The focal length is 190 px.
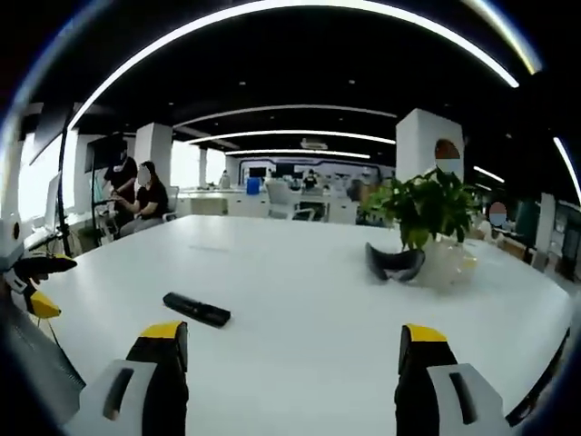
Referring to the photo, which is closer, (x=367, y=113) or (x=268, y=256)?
(x=268, y=256)

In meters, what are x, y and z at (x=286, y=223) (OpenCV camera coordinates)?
(-0.029, -0.049, 1.056)

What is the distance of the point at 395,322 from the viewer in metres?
0.287

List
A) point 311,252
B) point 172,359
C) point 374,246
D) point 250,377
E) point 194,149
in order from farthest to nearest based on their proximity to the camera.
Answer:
point 194,149
point 374,246
point 311,252
point 250,377
point 172,359

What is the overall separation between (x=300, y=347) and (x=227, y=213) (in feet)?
9.523

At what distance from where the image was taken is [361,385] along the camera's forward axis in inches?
6.74

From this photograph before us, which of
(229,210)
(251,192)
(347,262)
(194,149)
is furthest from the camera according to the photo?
(194,149)

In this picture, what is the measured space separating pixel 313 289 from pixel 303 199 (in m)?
2.579

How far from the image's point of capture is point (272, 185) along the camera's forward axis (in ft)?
7.277

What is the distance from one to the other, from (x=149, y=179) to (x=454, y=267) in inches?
93.56

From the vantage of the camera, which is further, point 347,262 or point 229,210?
point 229,210

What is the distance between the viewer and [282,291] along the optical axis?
401 millimetres

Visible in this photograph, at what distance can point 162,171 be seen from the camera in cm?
316.8

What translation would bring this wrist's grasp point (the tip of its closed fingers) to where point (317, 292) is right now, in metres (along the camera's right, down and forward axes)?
(0.044, 0.074, 0.270)

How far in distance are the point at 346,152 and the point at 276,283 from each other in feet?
16.621

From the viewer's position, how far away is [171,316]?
27.1cm

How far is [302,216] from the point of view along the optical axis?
234.6 centimetres

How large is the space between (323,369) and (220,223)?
93.3 centimetres

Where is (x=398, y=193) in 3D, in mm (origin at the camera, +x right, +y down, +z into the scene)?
(312, -114, 493)

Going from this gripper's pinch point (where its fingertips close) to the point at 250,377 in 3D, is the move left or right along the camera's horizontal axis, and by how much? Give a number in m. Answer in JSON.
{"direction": "left", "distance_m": 0.063}

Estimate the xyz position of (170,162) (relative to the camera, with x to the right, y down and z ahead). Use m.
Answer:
(-2.613, -1.525, 3.324)

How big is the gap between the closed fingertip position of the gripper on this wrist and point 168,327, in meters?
0.093

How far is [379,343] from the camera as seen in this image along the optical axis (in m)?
0.242

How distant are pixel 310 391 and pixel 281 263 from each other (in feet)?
1.270

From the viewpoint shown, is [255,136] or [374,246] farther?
[255,136]

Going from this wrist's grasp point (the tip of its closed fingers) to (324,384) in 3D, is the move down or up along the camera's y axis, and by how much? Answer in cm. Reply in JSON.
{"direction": "down", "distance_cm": 13.2}

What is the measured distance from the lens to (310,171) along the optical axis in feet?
15.850
